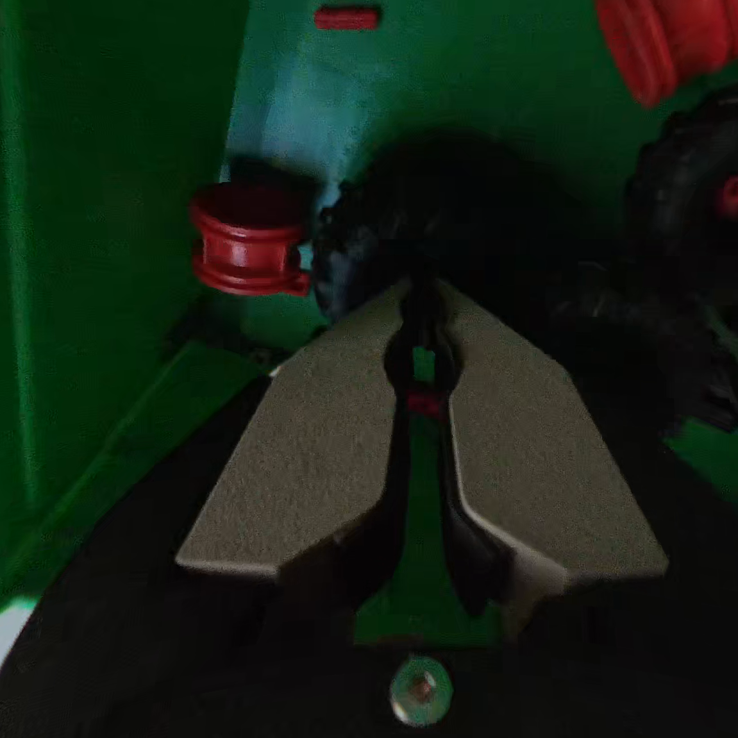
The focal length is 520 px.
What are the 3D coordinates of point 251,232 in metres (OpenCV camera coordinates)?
(-0.029, -0.036, 0.135)

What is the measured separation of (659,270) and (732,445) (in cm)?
11.4

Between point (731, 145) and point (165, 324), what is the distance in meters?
0.165

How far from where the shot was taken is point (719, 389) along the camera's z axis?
0.569 ft

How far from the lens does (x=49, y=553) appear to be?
5.60 inches

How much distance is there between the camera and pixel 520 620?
7.3 cm

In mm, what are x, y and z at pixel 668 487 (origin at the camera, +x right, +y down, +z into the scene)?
(44, 17, 72)

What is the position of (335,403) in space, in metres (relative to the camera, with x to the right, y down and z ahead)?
(-0.005, 0.006, 0.092)

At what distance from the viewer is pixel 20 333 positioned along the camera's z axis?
0.358 ft

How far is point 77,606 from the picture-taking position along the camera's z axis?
0.067 m

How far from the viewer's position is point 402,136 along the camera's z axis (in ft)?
0.464

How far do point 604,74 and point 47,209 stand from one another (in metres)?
0.130

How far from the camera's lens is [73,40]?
8.7 centimetres

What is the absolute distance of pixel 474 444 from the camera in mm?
81

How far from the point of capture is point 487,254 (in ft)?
0.424

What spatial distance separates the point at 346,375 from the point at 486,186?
0.236 feet
